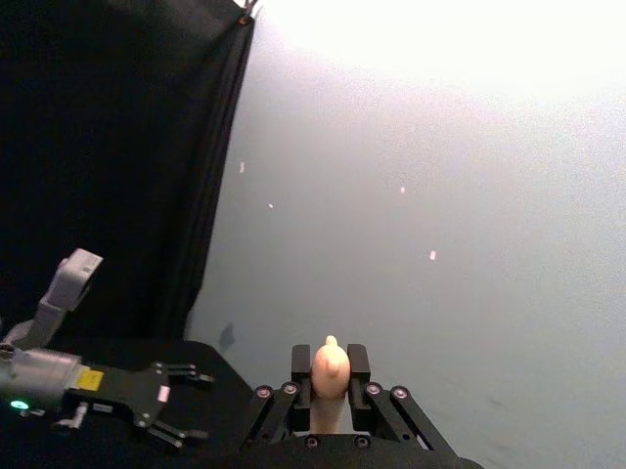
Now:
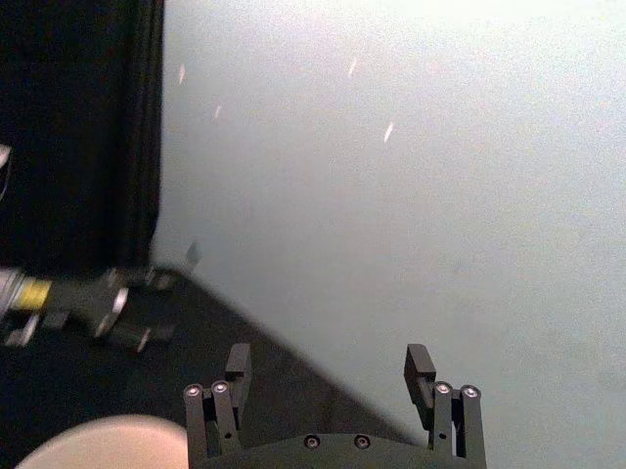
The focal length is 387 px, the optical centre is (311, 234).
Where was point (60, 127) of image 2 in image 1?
[128, 203]
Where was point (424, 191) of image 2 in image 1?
[464, 318]
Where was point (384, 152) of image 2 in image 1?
[427, 273]
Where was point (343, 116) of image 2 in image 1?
[389, 232]
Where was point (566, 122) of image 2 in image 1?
[608, 277]
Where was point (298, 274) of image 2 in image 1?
hidden
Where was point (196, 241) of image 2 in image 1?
[232, 324]
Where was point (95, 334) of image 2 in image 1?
[139, 423]
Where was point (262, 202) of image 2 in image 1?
[302, 298]
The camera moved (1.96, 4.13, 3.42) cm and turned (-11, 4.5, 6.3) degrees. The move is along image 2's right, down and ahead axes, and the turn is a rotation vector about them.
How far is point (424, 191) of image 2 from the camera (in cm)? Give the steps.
Same point in image 1: (464, 318)
Lens distortion: small
With the camera's turn undone = (464, 318) rotated by (11, -4.5, -6.3) degrees = (431, 227)
Disparity in y = 227 - 191 = 36 px
Pixels from centre = 227 - 234 = -7 px
Depth = (focal length * move down - pixels from centre * move ahead) / disparity = (387 * 4.13 - (-7) * 3.42) / 36 = (1598.31 - (-23.94)) / 36 = 1622.25 / 36 = 45.1 cm
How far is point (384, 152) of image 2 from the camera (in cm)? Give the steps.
Same point in image 1: (427, 273)
Lens distortion: small
With the camera's turn undone = (427, 273) rotated by (11, -4.5, -6.3) degrees = (394, 187)
Disparity in y = 187 - 152 = 35 px
Pixels from centre = 187 - 234 = -47 px
Depth = (focal length * move down - pixels from centre * move ahead) / disparity = (387 * 4.13 - (-47) * 3.42) / 35 = (1598.31 - (-160.74)) / 35 = 1759.05 / 35 = 50.3 cm
